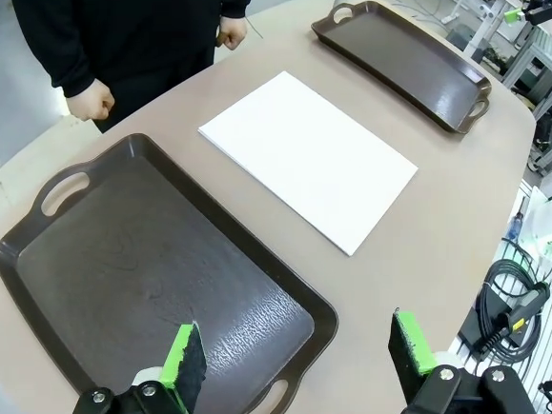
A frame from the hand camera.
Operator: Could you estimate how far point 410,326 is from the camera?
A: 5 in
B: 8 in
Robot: A
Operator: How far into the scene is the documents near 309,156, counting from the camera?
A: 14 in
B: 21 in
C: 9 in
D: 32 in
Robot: B
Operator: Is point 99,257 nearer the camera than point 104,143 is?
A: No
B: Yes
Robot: B
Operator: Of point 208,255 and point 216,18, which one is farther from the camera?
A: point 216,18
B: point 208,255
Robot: A
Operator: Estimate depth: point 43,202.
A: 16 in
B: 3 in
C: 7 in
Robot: A
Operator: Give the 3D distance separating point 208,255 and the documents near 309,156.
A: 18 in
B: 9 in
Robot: B
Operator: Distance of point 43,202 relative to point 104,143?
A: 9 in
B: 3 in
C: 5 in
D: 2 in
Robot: C
